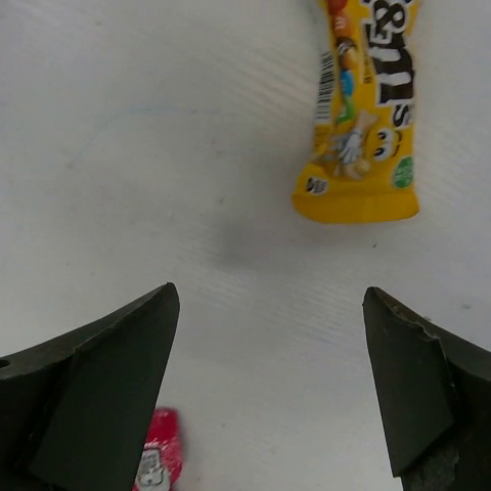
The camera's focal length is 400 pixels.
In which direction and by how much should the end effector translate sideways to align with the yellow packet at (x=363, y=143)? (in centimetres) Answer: right 3.7
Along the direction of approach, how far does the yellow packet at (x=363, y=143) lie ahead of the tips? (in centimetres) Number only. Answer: 5.6
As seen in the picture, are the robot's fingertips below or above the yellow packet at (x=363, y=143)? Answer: below
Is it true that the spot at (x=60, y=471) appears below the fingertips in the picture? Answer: yes
